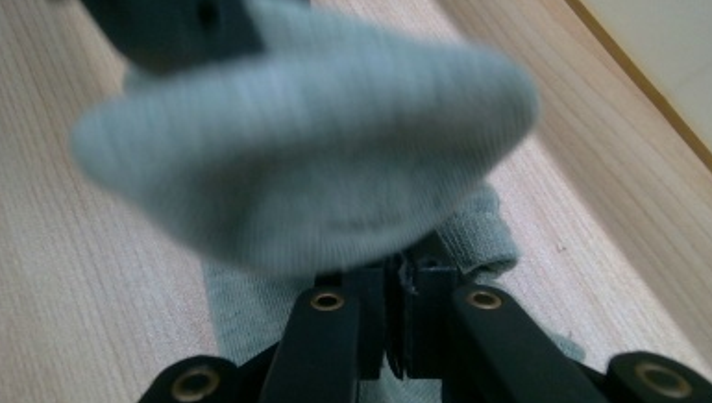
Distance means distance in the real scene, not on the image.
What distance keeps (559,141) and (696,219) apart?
0.047 m

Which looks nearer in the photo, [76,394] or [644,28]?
[76,394]

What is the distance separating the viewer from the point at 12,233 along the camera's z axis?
0.109 metres

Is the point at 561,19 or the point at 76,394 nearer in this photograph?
the point at 76,394

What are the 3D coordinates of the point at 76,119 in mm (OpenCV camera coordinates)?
(-86, -25, 121)

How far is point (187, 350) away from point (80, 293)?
3.4 centimetres

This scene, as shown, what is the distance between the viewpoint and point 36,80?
4.86 inches

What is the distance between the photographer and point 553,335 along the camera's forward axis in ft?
0.365

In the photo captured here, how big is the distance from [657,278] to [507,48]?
3.37 inches

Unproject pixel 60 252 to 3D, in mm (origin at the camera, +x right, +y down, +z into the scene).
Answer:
(-83, 14, 109)

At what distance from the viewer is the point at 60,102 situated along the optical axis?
0.122 metres

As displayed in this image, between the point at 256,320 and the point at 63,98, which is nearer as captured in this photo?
the point at 256,320

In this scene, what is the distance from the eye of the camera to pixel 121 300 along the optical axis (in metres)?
0.106

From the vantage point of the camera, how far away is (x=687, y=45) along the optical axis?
11.8cm

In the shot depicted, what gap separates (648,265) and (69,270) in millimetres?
166

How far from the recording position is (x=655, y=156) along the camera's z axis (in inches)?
5.16

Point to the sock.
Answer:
[315,159]

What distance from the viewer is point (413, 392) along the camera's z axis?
0.093 metres
